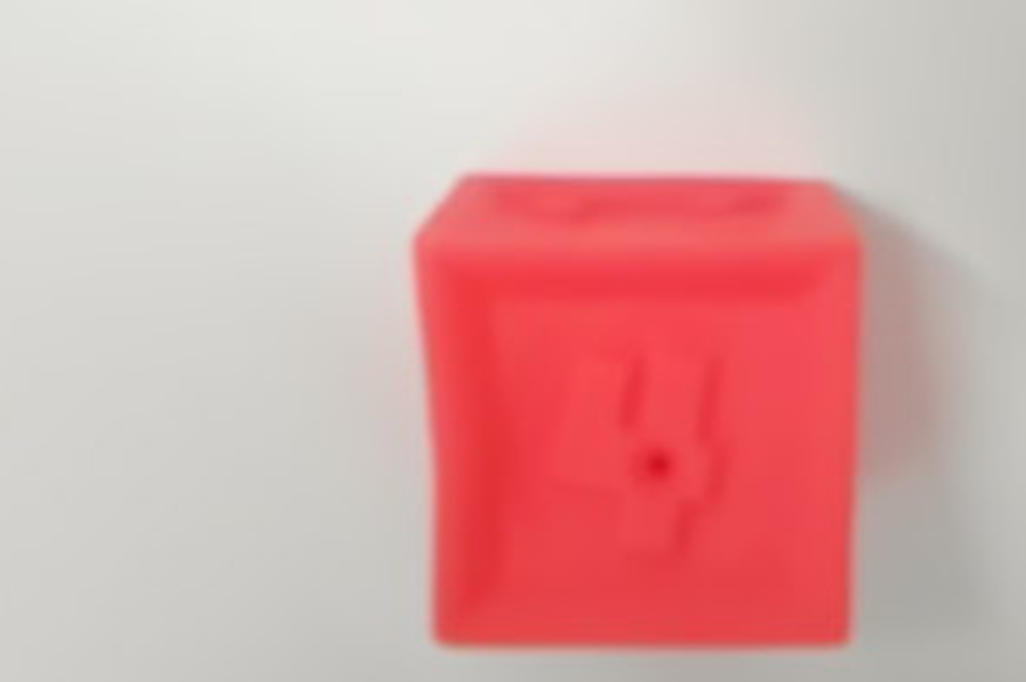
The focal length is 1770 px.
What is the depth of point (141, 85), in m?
0.258
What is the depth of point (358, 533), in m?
0.278
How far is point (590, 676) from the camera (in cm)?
28.5
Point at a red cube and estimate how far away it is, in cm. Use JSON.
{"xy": [642, 341], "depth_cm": 21.9}
